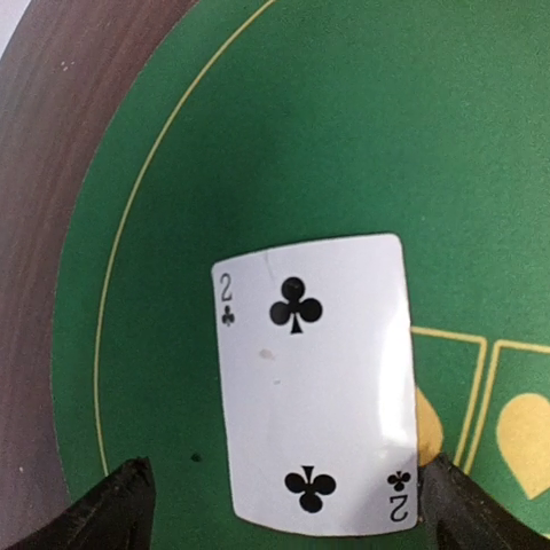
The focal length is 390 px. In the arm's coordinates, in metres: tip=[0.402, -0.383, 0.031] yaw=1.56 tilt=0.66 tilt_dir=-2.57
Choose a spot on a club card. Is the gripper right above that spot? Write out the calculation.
Club card: at (314, 314)
Spot straight below the gripper: (303, 469)
Gap right in the image ≈ 0.005 m
Gap up in the image ≈ 0.046 m
Image right, in the arm's axes = (cos(yaw), sin(yaw)) = (cos(1.56), sin(1.56)) = (0.011, 1.000)
Image up, in the arm's axes = (-sin(yaw), cos(yaw)) = (-1.000, 0.011)
Move = gap right × image right + gap up × image up = 0.005 × (0.011, 1.000) + 0.046 × (-1.000, 0.011) = (-0.046, 0.006) m
Goal = tip + move = (0.402, -0.383) + (-0.046, 0.006) = (0.356, -0.377) m
Length of the move = √((-0.046)² + 0.006²) = 0.046 m
Lined up (within 0.02 m)? 0.046 ≥ 0.02, so no
